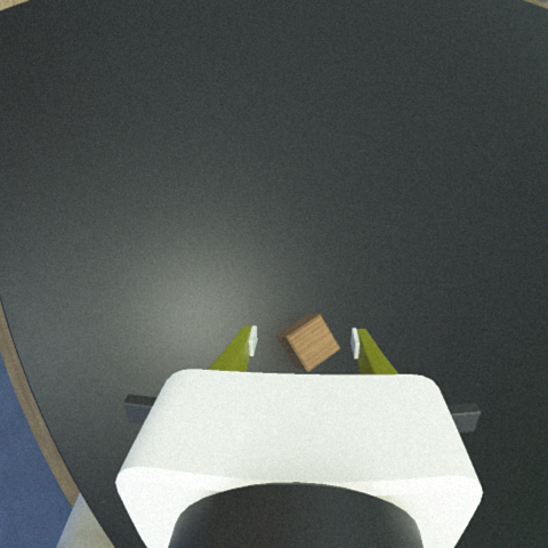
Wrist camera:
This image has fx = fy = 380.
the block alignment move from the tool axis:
Right by 0.2 cm, down by 3.7 cm.
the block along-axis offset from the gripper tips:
5.6 cm.
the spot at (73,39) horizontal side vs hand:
Left.
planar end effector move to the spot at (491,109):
Right by 21.8 cm, up by 13.9 cm.
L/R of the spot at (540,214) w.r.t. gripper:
Right.
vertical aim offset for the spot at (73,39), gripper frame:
Up by 19.0 cm.
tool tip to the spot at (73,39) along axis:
12.5 cm.
